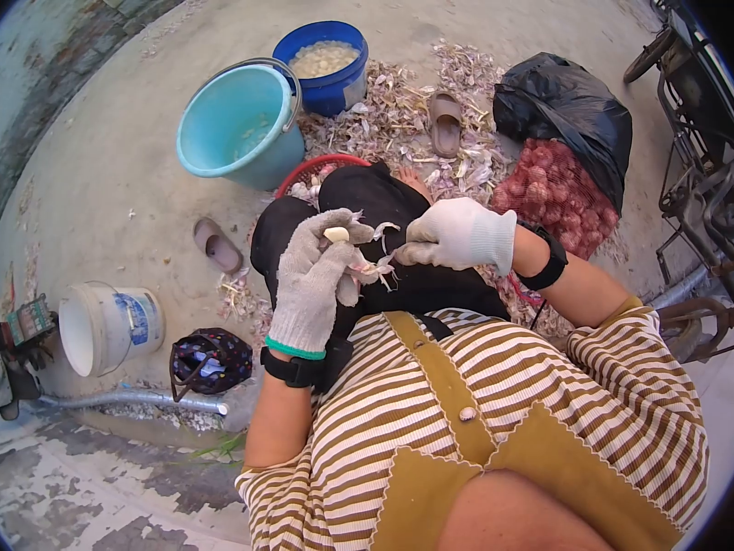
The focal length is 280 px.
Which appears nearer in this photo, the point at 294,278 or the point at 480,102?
the point at 294,278

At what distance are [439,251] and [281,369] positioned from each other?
0.202 m

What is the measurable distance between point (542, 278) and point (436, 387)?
15.6 centimetres

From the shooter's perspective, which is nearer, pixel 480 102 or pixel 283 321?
pixel 283 321

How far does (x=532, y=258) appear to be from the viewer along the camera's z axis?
238 mm

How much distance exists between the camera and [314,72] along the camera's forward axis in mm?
639

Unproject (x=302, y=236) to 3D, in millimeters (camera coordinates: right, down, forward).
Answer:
(-61, -37, 261)

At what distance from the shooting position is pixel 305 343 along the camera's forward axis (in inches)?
10.49

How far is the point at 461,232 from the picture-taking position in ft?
0.850

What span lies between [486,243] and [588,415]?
6.89 inches

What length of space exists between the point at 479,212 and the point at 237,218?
32.08 inches

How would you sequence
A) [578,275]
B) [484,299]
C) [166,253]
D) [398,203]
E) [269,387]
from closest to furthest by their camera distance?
[578,275] < [269,387] < [484,299] < [398,203] < [166,253]

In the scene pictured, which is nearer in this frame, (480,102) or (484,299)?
(484,299)

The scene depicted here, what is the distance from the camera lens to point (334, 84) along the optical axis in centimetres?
59.6

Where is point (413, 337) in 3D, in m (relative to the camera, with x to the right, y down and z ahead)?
(0.055, 0.071, 0.319)

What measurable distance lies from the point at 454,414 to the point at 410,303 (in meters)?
0.201

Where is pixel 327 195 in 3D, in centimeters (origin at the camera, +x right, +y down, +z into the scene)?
(-5.9, -12.3, 41.9)

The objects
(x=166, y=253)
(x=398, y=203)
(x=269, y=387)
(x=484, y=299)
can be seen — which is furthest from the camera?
(x=166, y=253)

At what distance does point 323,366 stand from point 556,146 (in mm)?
744

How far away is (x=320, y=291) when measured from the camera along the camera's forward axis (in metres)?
0.252

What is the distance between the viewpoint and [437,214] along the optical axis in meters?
0.272

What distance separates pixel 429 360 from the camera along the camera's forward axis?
0.235m

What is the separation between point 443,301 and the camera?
36.5cm
